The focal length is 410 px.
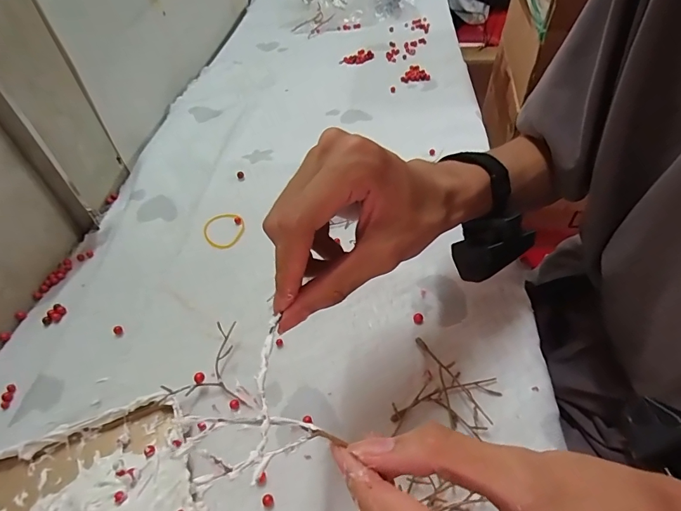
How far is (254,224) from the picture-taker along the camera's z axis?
451 millimetres

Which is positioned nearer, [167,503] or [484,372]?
[167,503]

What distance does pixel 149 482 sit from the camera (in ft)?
0.908

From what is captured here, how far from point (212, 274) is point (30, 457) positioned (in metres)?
0.193

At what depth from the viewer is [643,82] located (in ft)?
0.855

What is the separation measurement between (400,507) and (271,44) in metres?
0.890

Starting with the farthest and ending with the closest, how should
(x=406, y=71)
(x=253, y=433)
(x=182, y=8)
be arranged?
(x=182, y=8), (x=406, y=71), (x=253, y=433)

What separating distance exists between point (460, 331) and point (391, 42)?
2.133 feet

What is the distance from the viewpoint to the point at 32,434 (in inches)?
12.26

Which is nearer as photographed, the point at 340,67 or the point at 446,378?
the point at 446,378

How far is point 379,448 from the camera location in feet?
0.513

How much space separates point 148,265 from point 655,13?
448 millimetres

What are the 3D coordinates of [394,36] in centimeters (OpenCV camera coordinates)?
(10.6, -43.2, 81.4)

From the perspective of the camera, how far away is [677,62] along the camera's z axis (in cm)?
24.2

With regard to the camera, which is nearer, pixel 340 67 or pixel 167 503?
pixel 167 503

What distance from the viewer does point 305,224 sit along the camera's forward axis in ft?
0.610

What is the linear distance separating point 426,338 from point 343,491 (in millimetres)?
130

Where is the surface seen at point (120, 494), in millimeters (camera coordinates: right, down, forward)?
(-146, 158, 273)

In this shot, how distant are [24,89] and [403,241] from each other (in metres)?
0.425

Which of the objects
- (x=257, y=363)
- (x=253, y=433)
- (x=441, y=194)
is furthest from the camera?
(x=257, y=363)

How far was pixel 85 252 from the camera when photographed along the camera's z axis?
0.468 metres

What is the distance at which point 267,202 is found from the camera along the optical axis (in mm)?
467

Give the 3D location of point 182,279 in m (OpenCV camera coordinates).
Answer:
(-0.155, 0.024, 0.405)
